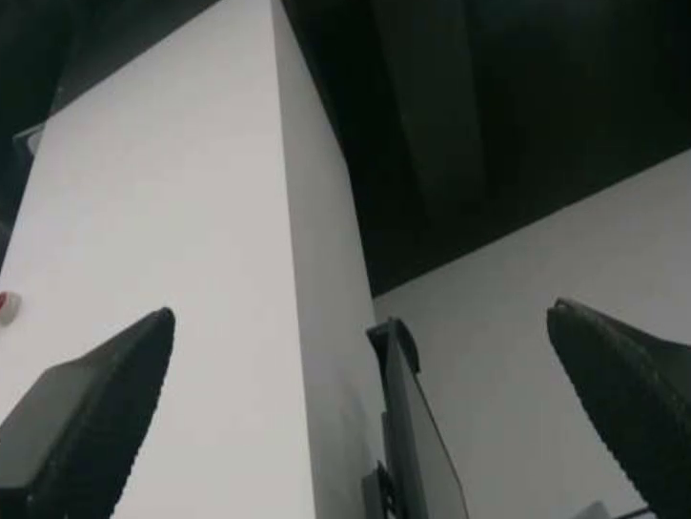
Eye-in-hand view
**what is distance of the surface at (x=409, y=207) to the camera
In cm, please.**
about 291.5 centimetres

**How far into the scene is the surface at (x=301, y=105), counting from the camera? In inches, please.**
about 63.9 inches

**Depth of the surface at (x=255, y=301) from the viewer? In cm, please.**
about 106.6 centimetres

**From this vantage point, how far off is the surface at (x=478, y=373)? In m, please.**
about 2.809 metres

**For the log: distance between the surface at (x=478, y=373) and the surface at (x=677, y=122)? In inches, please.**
about 63.8 inches

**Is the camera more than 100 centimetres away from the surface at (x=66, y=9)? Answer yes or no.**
yes

